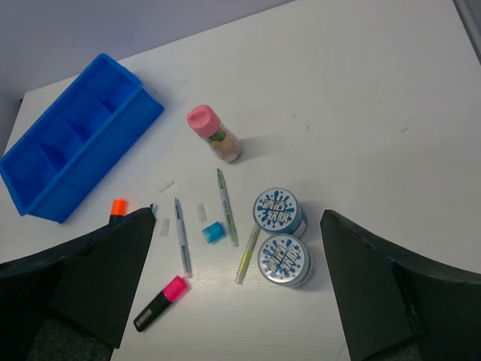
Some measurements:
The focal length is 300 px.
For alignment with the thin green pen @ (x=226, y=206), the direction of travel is left.
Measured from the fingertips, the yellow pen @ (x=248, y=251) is 13 inches away.
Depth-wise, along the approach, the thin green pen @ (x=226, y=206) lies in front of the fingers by 8 inches.
